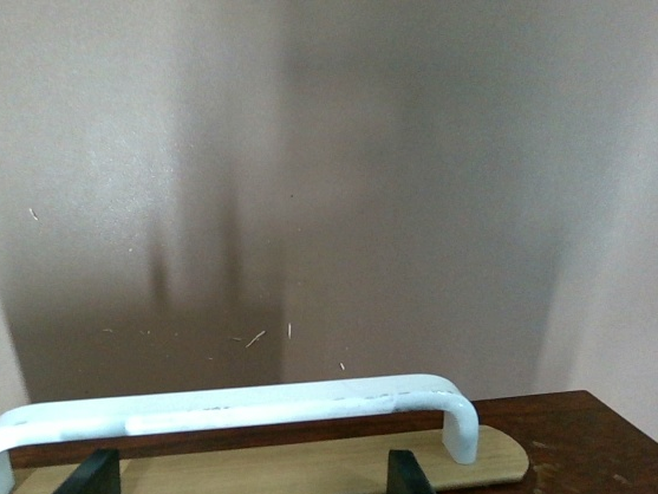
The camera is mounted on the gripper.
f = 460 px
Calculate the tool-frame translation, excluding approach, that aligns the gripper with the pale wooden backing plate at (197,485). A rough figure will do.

0.02 m to the left, 0.01 m down.

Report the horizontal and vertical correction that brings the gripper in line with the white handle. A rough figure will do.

0.06 m to the left, 0.02 m up.

